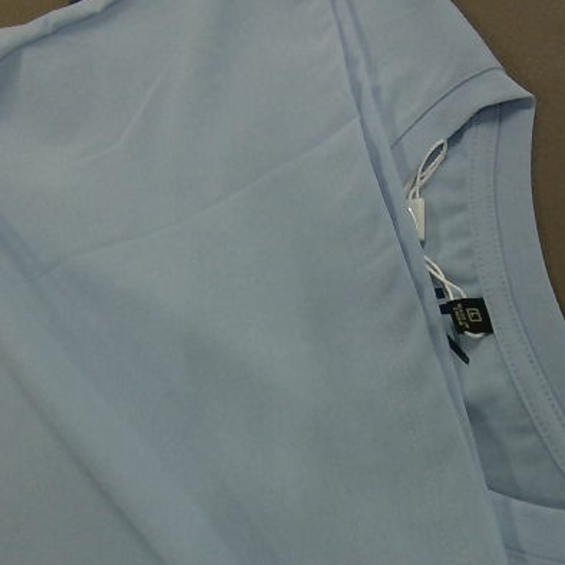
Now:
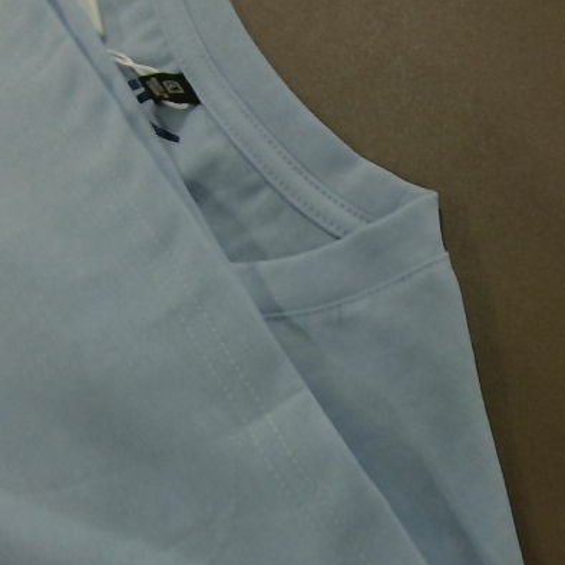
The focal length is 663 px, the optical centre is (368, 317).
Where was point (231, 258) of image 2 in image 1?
[490, 486]
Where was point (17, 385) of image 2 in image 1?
[301, 528]
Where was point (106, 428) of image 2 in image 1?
out of view
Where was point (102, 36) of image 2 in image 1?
[422, 241]
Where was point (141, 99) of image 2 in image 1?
[443, 311]
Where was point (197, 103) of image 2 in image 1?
[490, 333]
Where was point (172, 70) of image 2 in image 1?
[475, 294]
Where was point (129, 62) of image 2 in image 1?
[441, 276]
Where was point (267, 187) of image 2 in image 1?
[535, 434]
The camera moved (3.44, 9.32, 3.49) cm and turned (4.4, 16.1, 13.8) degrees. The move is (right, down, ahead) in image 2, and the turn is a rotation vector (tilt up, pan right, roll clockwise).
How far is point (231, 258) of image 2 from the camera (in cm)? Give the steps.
In image 1: (490, 486)
Lens distortion: small
Without the rotation = (490, 486) rotated by (-4.4, -16.1, -13.8) degrees = (347, 525)
Parallax in y = 525 - 258 = 267 px
Pixels from centre = 525 - 317 = 208 px
Depth = (focal length × move down - pixels from centre × move ahead) / parallax = (663 × 9.32 - 208 × 3.49) / 267 = (6179.16 - 725.92) / 267 = 5453.24 / 267 = 20.4 cm
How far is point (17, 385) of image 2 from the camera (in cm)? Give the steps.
In image 1: (301, 528)
Lens distortion: small
Without the rotation = (301, 528) rotated by (-4.4, -16.1, -13.8) degrees = (165, 635)
Parallax in y = 635 - 385 = 250 px
Pixels from centre = 635 - 317 = 318 px
Depth = (focal length × move down - pixels from centre × move ahead) / parallax = (663 × 9.32 - 318 × 3.49) / 250 = (6179.16 - 1109.82) / 250 = 5069.34 / 250 = 20.3 cm
